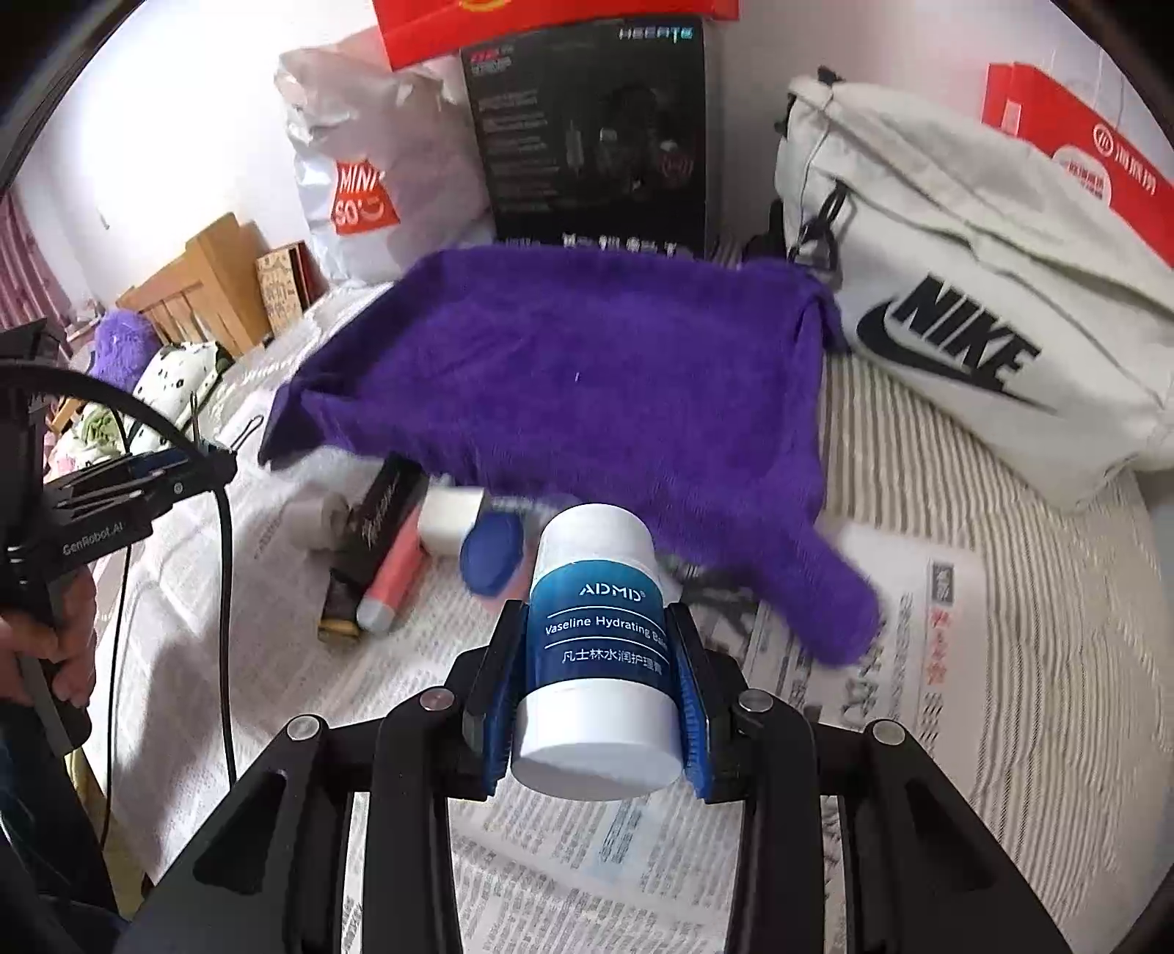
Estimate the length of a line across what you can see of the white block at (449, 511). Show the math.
Real size: about 3.2 cm
Opposite edges: (443, 556), (453, 487)
Size in pixels = sqrt((453 - 443)^2 + (556 - 487)^2) = 70 px
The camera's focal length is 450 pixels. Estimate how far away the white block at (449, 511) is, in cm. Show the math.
Distance = focal length * real size / size in pixels = 450 * 3.2 / 70 = 20.6 cm
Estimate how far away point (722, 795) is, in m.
0.064
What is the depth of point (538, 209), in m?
0.359
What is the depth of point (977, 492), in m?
0.199
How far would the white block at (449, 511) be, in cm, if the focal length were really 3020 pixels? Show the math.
Distance = focal length * real size / size in pixels = 3020 * 3.2 / 70 = 138.1 cm
